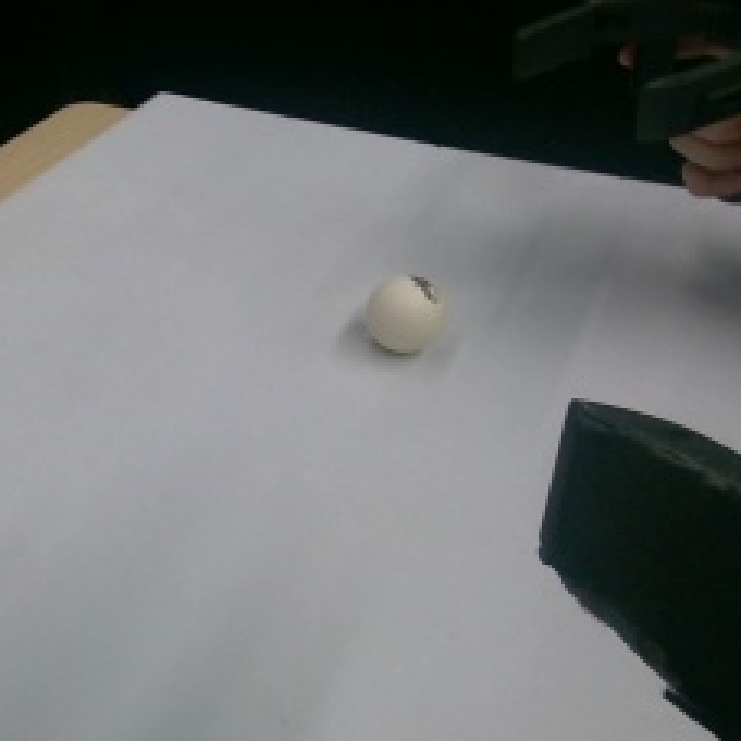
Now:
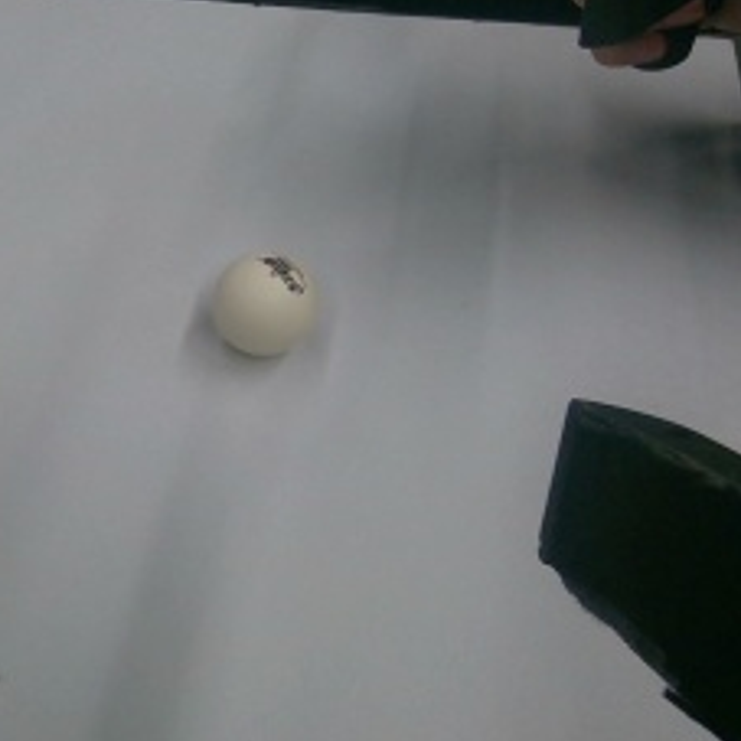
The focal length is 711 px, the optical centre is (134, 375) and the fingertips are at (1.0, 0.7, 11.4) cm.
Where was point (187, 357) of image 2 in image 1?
[337, 348]
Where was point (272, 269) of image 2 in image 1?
[416, 283]
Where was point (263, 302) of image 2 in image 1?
[405, 306]
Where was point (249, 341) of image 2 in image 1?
[389, 338]
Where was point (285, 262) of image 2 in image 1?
[427, 282]
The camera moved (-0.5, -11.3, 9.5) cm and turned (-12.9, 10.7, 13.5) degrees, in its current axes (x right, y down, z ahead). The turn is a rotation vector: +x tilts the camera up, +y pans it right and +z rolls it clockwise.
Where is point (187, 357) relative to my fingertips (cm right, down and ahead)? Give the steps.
Same point in image 1: (337, 348)
Lens distortion: small
Without the rotation = (337, 348) rotated by (12.9, -10.7, -13.5) degrees = (174, 156)
Disparity in y = 156 − 357 = -201 px
Pixels from centre = 156 − 375 = -219 px
Depth = (focal length × move down − pixels from centre × move ahead) / disparity = (711 × (-11.3) − (-219) × 9.5) / (-201) = (-8034.3 − (-2080.5)) / (-201) = -5953.8 / (-201) = 29.6 cm
Right of the camera = (x − centre x) × depth / focal length = (187 − 134) × 29.6 / 711 = 2.2 cm
Down from the camera = (y − centre y) × depth / focal length = (357 − 375) × 29.6 / 711 = -0.7 cm
From the fingertips = (right, down, depth) − fingertips = (2.2, -0.7, 29.6) − (1.0, 0.7, 11.4) = (1.2, -1.4, 18.2) cm
Between the fingers? no
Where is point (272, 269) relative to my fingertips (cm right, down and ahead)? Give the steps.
Same point in image 1: (416, 283)
Lens distortion: small
Without the rotation = (416, 283) rotated by (12.9, -10.7, -13.5) degrees = (237, 73)
Disparity in y = 73 − 269 = -196 px
Pixels from centre = 73 − 375 = -302 px
Depth = (focal length × move down − pixels from centre × move ahead) / disparity = (711 × (-11.3) − (-302) × 9.5) / (-196) = (-8034.3 − (-2869)) / (-196) = -5165.3 / (-196) = 26.4 cm
Right of the camera = (x − centre x) × depth / focal length = (272 − 134) × 26.4 / 711 = 5.1 cm
Down from the camera = (y − centre y) × depth / focal length = (269 − 375) × 26.4 / 711 = -3.9 cm
From the fingertips = (right, down, depth) − fingertips = (5.1, -3.9, 26.4) − (1.0, 0.7, 11.4) = (4.1, -4.6, 15.0) cm
Between the fingers? no
